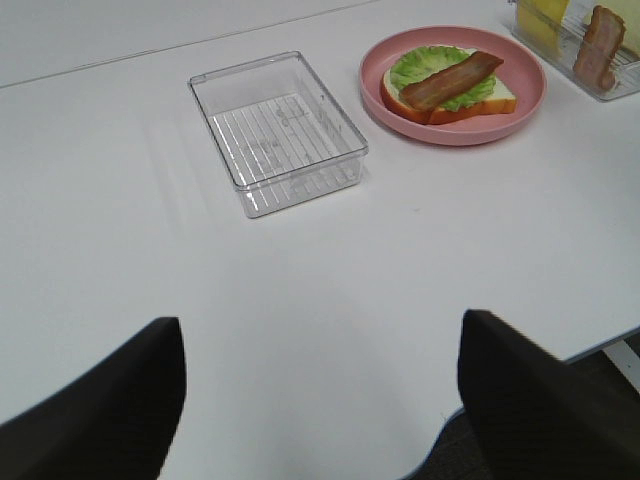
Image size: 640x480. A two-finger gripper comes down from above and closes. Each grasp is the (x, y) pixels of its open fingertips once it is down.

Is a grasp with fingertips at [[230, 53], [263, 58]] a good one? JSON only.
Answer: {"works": false, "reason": "misses"}

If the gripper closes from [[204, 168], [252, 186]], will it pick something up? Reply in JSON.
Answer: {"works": false, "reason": "off_balance"}

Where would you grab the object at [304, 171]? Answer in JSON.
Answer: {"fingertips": [[198, 166], [236, 144]]}

